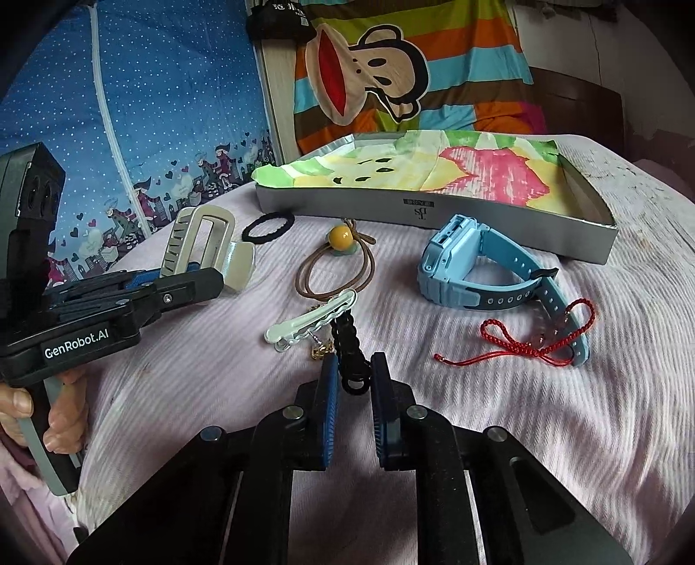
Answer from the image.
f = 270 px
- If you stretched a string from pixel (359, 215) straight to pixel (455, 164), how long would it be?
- Looks like 19.0 cm.
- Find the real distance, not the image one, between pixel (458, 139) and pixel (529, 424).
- Around 38.2 cm, point to point.
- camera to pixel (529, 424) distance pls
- It's about 8.3 cm away.
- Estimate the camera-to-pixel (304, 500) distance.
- Roughly 8.2 cm from the viewpoint.
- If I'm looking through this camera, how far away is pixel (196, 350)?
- Approximately 13.4 cm.
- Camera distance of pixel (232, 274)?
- 15.7 cm or so.
